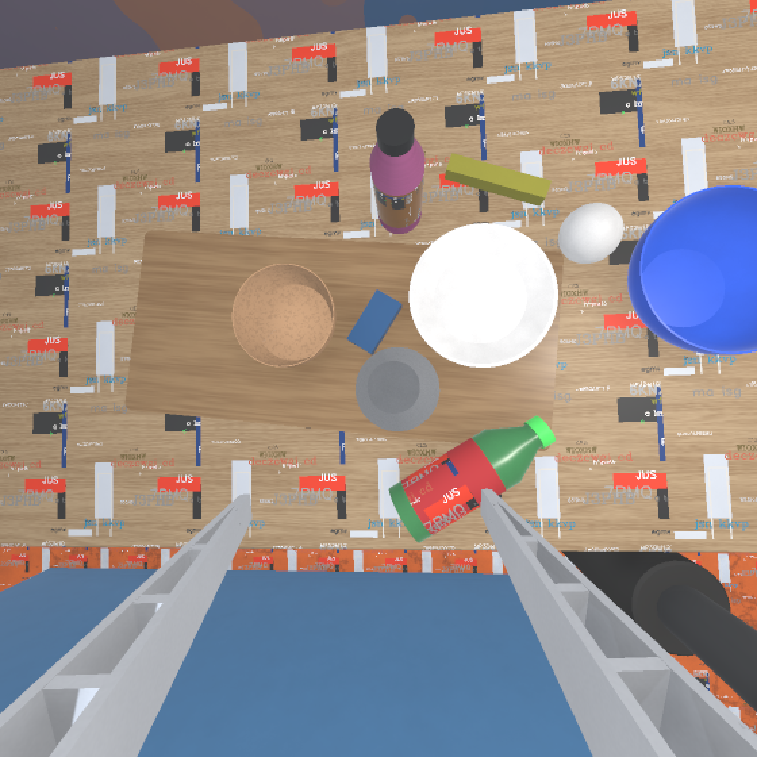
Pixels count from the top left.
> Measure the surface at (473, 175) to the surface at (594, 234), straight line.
14 centimetres.
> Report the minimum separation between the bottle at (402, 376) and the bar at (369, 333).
2 centimetres.
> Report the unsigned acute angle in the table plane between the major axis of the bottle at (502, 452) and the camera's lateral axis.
32°.
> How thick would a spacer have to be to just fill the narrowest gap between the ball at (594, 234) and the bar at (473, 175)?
3 centimetres.
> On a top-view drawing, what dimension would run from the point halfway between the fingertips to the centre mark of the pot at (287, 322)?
17 centimetres.
